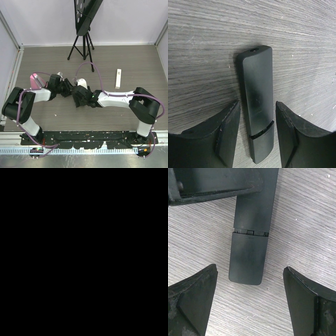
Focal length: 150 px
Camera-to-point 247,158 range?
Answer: roughly 7.9 inches
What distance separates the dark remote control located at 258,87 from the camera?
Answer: roughly 5.7 inches
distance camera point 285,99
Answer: roughly 8.6 inches
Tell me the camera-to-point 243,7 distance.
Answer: roughly 4.8 inches
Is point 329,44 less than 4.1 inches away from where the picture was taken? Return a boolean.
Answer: false
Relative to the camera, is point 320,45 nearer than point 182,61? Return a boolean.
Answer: false
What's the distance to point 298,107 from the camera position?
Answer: roughly 10.2 inches
